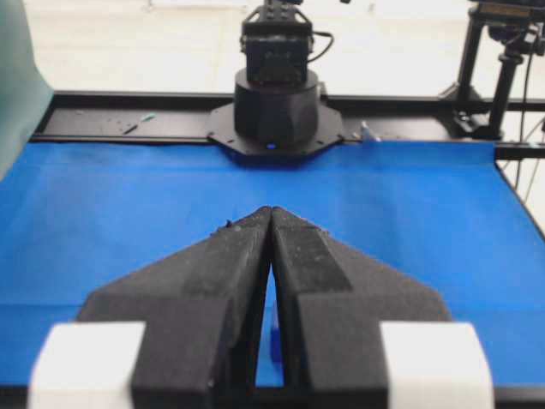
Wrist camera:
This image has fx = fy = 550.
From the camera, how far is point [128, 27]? 3.336 metres
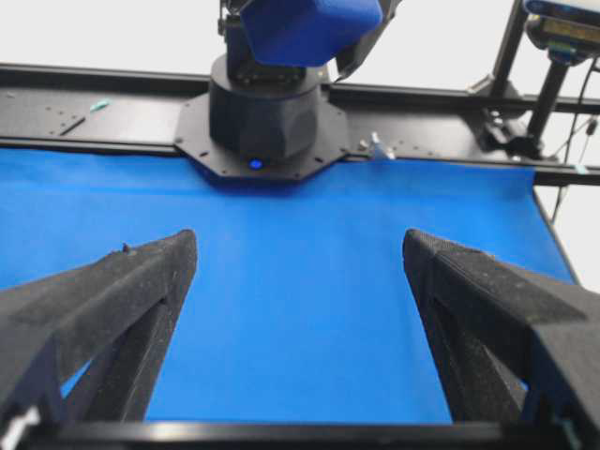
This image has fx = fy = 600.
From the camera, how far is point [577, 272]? 0.575 metres
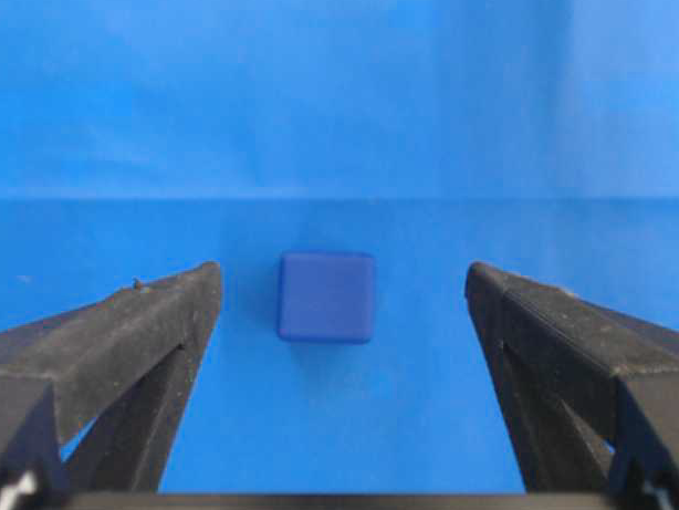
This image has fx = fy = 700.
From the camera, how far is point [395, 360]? 0.342 metres
